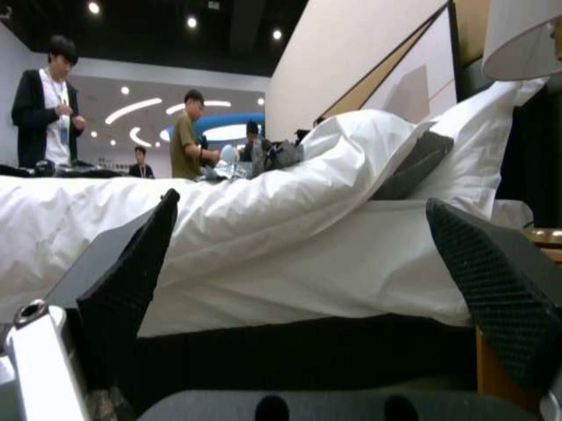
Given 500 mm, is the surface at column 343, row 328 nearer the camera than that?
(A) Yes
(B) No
(B)
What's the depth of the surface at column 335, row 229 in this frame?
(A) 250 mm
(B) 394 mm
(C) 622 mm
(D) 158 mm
(C)
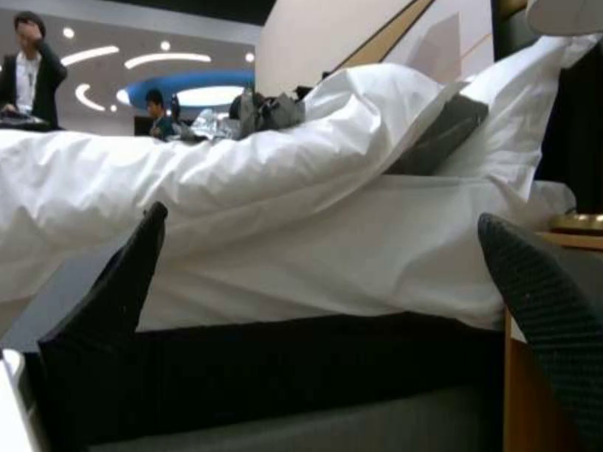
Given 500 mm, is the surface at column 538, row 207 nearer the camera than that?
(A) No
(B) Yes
(A)
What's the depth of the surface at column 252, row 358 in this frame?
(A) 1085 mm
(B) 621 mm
(B)
